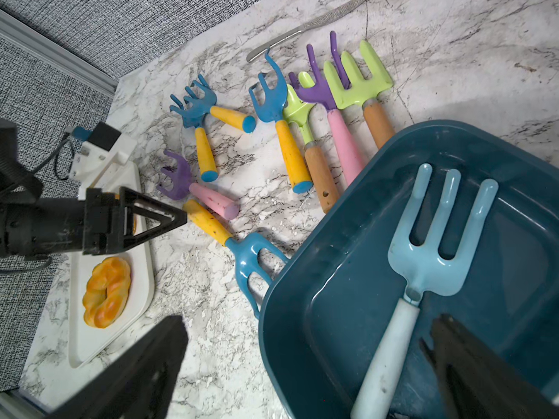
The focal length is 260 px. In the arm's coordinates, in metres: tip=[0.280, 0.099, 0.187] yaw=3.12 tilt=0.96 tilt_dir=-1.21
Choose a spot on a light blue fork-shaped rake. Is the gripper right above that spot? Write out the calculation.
Light blue fork-shaped rake: pixel (431, 273)
Going straight down, the gripper lands at: (394, 316)
Error right in the image ≈ 0.034 m
Error up in the image ≈ 0.033 m
Image right, in the arm's axes = (cos(yaw), sin(yaw)) = (cos(3.12), sin(3.12)) = (-1.000, 0.022)
Image up, in the arm's axes = (-sin(yaw), cos(yaw)) = (-0.022, -1.000)
Move = error right * image right + error up * image up = 0.034 * (-1.000, 0.022) + 0.033 * (-0.022, -1.000) = (-0.035, -0.032) m
Goal = tip + move = (0.280, 0.099) + (-0.035, -0.032) = (0.245, 0.067) m
Length of the move = sqrt((-0.035)^2 + (-0.032)^2) = 0.047 m
Lined up (within 0.02 m)? 0.047 >= 0.02, so no
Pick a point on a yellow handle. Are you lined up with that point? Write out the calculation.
Yellow handle: pixel (201, 218)
Going straight down, the gripper lands at: (394, 316)
Error right in the image ≈ -0.260 m
Error up in the image ≈ 0.114 m
Image right, in the arm's axes = (cos(yaw), sin(yaw)) = (cos(3.12), sin(3.12)) = (-1.000, 0.022)
Image up, in the arm's axes = (-sin(yaw), cos(yaw)) = (-0.022, -1.000)
Move = error right * image right + error up * image up = -0.260 * (-1.000, 0.022) + 0.114 * (-0.022, -1.000) = (0.257, -0.120) m
Goal = tip + move = (0.280, 0.099) + (0.257, -0.120) = (0.537, -0.021) m
Length of the move = sqrt(0.257^2 + (-0.120)^2) = 0.284 m
Lined up (within 0.02 m)? 0.284 >= 0.02, so no
